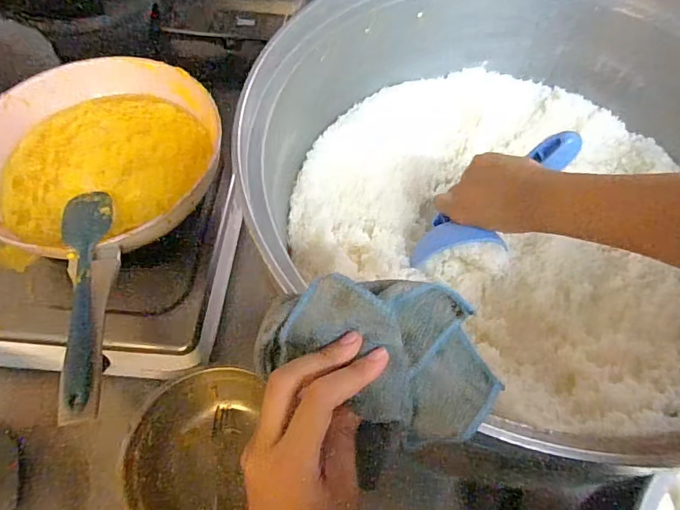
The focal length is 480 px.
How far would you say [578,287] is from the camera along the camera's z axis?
489mm

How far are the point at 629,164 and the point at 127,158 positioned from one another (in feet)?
1.963

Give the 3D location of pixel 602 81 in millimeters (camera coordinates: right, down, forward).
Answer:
(288, -191, 528)

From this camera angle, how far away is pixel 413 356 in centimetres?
27.4

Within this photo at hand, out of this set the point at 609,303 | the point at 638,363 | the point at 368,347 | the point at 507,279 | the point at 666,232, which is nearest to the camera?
the point at 368,347

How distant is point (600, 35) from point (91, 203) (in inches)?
22.36

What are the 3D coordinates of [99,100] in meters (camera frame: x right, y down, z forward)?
(-0.328, -0.211, 0.656)

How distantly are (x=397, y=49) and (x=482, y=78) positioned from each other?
11.6 centimetres

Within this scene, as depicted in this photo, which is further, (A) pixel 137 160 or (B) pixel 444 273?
(A) pixel 137 160

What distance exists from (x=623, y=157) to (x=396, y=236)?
0.267 meters

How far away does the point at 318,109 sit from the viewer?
496 mm

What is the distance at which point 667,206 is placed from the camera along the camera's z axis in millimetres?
298

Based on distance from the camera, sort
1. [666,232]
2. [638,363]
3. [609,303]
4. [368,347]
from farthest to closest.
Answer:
1. [609,303]
2. [638,363]
3. [666,232]
4. [368,347]

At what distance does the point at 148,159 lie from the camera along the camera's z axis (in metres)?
0.622

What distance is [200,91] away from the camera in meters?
0.640

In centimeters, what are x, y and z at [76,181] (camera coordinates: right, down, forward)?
(-32.8, -9.2, 59.8)

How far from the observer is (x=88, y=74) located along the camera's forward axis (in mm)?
642

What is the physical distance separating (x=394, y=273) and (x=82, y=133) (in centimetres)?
46.7

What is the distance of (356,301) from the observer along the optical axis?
0.266 metres

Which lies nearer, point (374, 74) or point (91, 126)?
point (374, 74)

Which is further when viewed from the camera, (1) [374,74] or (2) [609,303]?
(1) [374,74]

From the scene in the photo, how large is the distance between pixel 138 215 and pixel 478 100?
0.429m

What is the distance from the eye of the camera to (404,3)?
1.589 feet
